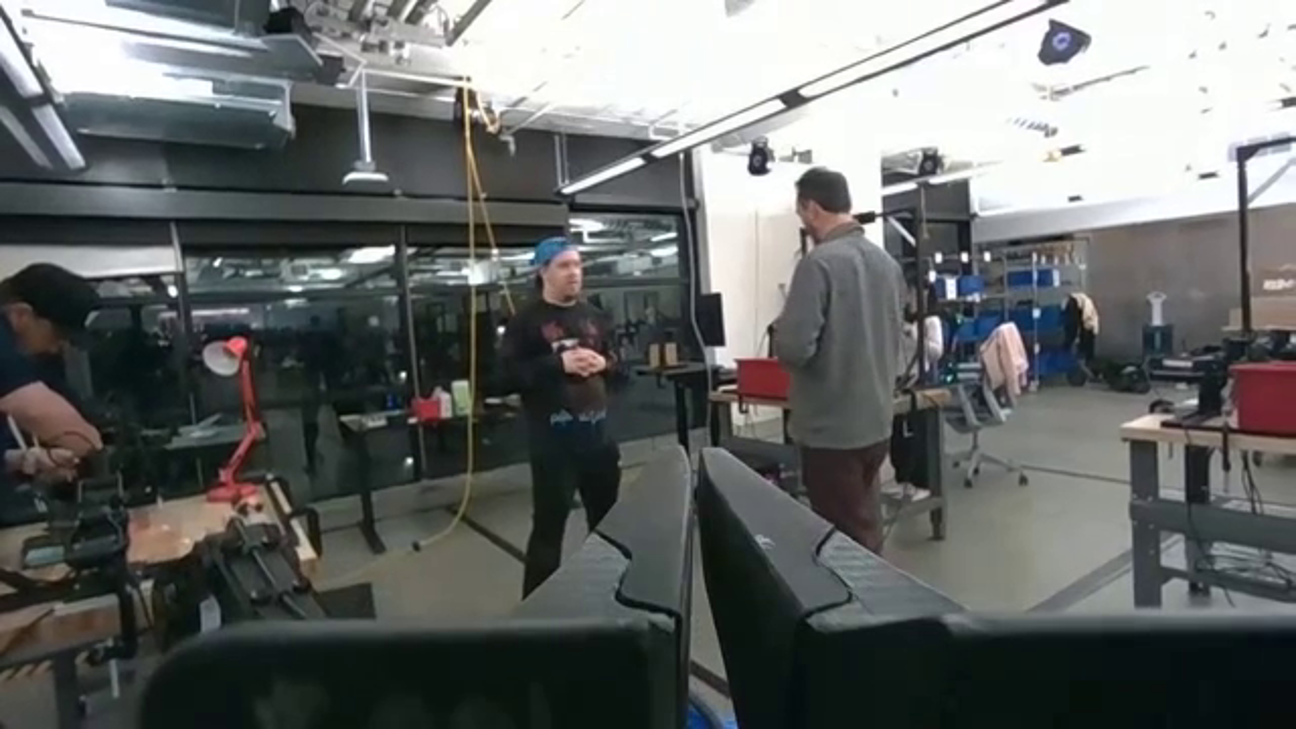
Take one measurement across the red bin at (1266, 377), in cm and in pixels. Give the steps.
Physical span ≈ 23.4 cm
Opposite edges: (1263, 363), (1263, 434)
Apparent span = 434 - 363 = 71 px
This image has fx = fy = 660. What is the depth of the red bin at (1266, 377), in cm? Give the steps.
Depth = focal length · physical span / apparent span = 660 · 23.4 / 71 = 217.5 cm
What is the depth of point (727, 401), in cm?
416.9
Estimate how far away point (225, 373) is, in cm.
246.4
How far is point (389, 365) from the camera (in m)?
5.003
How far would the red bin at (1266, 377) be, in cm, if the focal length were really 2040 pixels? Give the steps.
Depth = focal length · physical span / apparent span = 2040 · 23.4 / 71 = 672.3 cm
